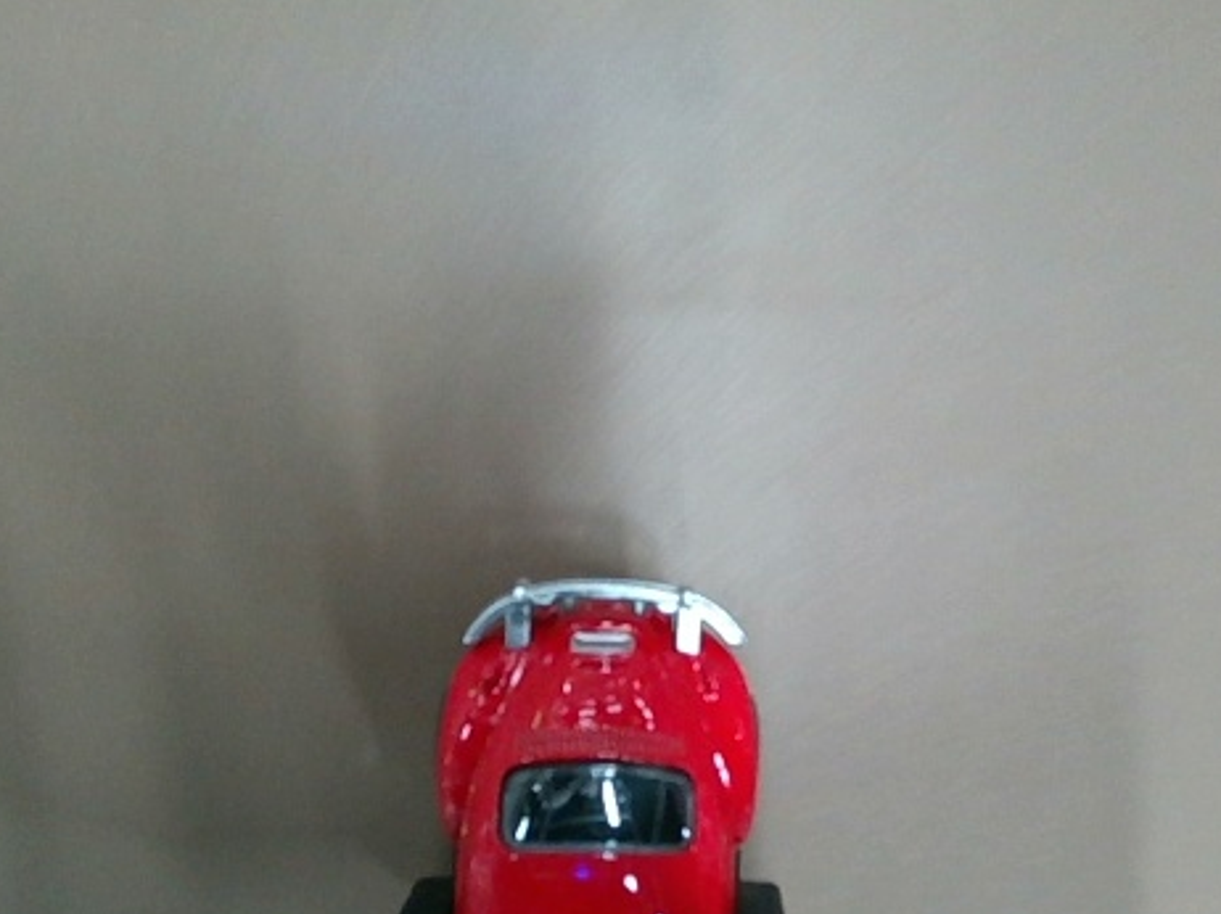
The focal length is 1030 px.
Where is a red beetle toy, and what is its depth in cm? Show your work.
Position in the image: (601, 714)
Edges: (458, 890), (736, 890)
Size in pixels = 736 - 458 = 278 px
Real size ≈ 3.6 cm
Distance = focal length · real size / size in pixels = 1030 · 3.6 / 278 = 13.3 cm
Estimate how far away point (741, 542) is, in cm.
18.3
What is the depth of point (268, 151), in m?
0.160
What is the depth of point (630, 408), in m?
0.175
